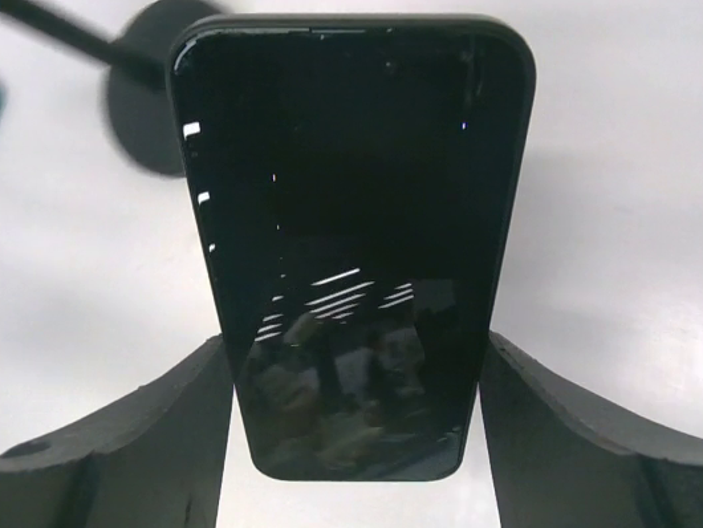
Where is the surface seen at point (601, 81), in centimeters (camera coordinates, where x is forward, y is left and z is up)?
(23.2, -11.3, 8.2)

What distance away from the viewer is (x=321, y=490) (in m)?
0.276

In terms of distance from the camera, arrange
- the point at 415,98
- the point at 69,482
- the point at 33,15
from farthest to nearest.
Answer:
the point at 33,15, the point at 415,98, the point at 69,482

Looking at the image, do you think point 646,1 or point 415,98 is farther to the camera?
point 646,1

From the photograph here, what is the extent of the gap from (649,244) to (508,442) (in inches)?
5.84

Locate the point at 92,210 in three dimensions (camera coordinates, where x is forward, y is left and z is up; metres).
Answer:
(0.366, 0.181, 0.037)

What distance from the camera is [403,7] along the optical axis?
0.907 ft

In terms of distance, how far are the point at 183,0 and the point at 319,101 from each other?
0.278m

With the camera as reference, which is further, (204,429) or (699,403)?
(699,403)

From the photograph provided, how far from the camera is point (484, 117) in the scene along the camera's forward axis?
0.104 meters

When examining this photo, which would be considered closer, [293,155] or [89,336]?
[293,155]

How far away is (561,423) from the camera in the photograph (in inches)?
3.25

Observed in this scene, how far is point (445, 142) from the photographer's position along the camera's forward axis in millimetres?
107

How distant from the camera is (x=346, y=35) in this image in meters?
0.098

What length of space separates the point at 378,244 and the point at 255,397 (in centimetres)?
6.1

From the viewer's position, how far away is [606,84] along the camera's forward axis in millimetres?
231

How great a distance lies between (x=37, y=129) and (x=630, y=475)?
0.448 metres

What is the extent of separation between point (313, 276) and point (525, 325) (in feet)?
0.480

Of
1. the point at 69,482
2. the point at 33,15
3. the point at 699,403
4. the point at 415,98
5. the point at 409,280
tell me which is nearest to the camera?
the point at 69,482

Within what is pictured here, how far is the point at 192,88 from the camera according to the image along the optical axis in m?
0.104

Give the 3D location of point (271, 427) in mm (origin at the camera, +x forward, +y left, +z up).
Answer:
(154, 24, -49)

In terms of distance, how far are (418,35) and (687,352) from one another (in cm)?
18.8

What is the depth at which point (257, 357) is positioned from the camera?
13.9 cm
